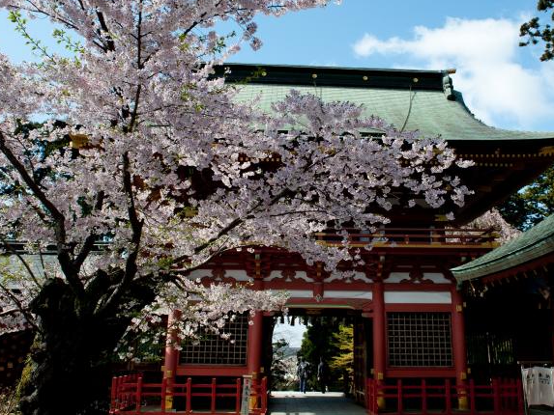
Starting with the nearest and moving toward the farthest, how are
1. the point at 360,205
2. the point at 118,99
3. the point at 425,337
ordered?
the point at 118,99, the point at 360,205, the point at 425,337

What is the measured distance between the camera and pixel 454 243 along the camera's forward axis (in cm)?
1168

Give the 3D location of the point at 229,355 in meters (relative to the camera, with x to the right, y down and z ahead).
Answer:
(-1.20, 3.76, 11.72)

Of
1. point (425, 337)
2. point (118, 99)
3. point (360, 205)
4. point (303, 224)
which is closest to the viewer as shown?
point (118, 99)

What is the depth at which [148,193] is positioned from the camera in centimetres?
644

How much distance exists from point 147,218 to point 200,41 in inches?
106

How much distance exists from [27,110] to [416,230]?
9.41m

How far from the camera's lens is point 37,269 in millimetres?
13779

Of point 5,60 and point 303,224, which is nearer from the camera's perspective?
point 5,60

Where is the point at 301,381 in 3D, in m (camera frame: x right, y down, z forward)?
(1.12, 8.10, 21.58)

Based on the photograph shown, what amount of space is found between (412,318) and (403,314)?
0.24m

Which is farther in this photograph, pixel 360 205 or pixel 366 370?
pixel 366 370

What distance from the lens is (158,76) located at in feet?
14.7

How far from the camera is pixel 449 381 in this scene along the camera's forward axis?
11.3m

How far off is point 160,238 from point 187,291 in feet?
4.19

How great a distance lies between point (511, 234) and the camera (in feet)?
84.9

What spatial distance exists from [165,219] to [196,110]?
8.11ft

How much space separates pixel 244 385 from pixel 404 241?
528cm

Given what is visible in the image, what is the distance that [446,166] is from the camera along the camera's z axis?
608cm

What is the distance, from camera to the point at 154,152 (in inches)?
204

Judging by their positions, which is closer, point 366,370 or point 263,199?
point 263,199

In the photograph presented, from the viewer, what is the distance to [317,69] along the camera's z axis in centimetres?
1788

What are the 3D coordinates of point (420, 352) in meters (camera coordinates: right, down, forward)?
(3.64, 3.70, 11.87)
